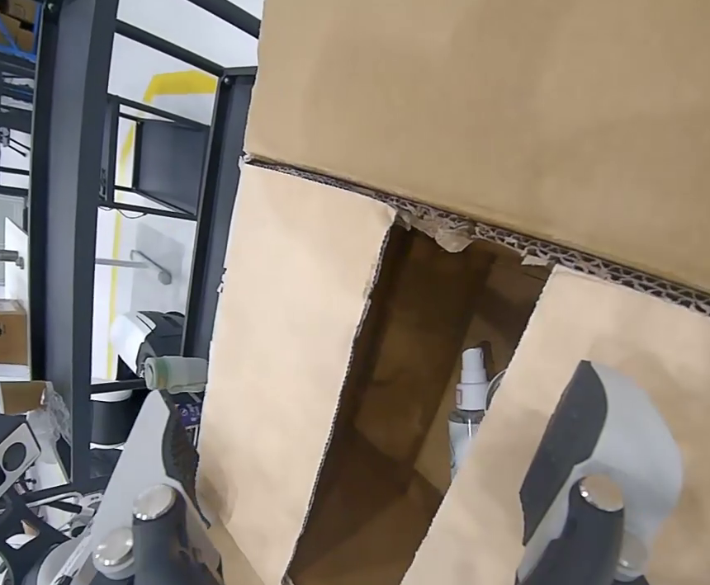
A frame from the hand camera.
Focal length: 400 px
Of the white cap @ 472,376 and the point at 611,11, the more distant from the viewpoint is the white cap @ 472,376.
The camera depth at the point at 626,189 is 0.096 meters.
In terms of distance to the camera, between the point at 602,245 and the point at 443,353 the larger belongs to the point at 443,353.
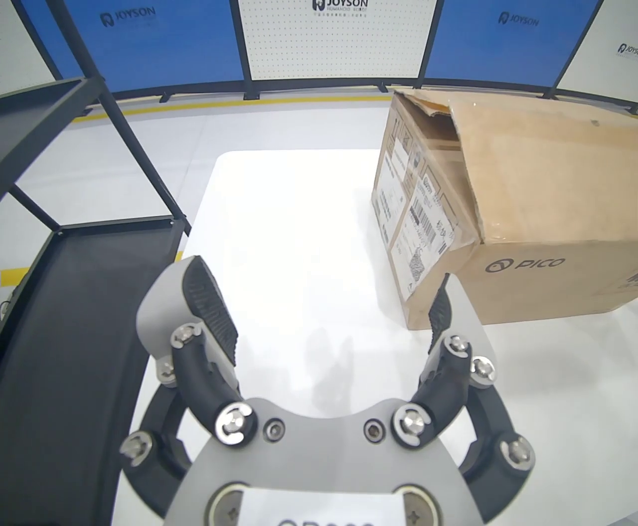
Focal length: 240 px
Of the box @ 519,209 and the point at 295,1, the more distant from the viewpoint is the point at 295,1.
The camera depth at the point at 129,349 is 0.440 meters.
In terms of distance to the camera, between the point at 419,372 and the point at 170,133 the larger belongs to the point at 170,133.
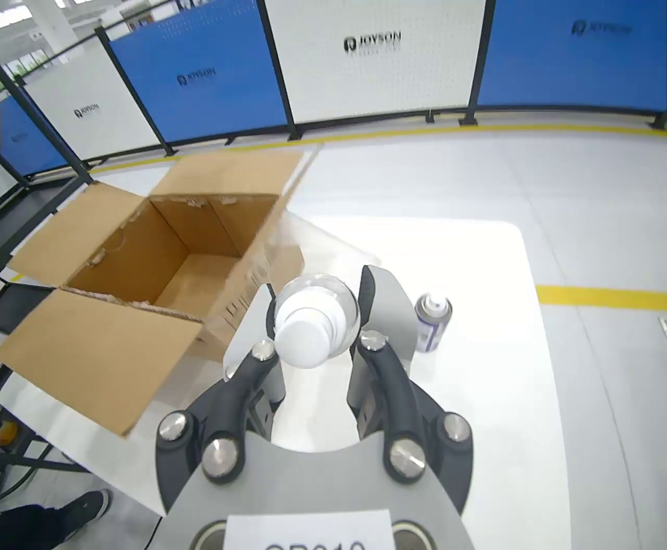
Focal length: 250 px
Of the point at 289,257 and the spray can @ 432,323, the more distant from the viewpoint is the point at 289,257.
The camera depth at the point at 442,260 is 0.457 meters.
In terms of distance to the camera, between the point at 346,113 and the point at 464,138 the larger belongs to the point at 346,113.
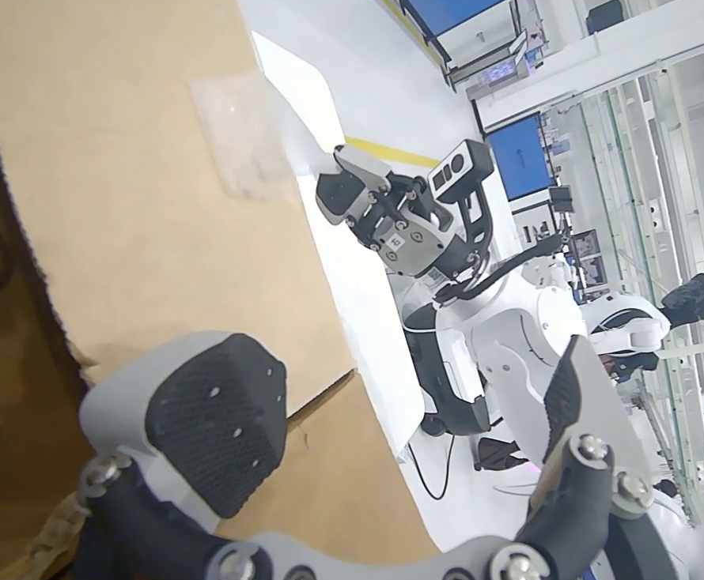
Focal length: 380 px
Of the point at 217,28 and the point at 660,254, the more distant from the viewpoint is the point at 660,254.
The camera depth at the point at 123,521 is 0.067 meters.
In terms of distance to the camera, between the point at 444,476 and the point at 320,219 the larger belongs to the point at 444,476.
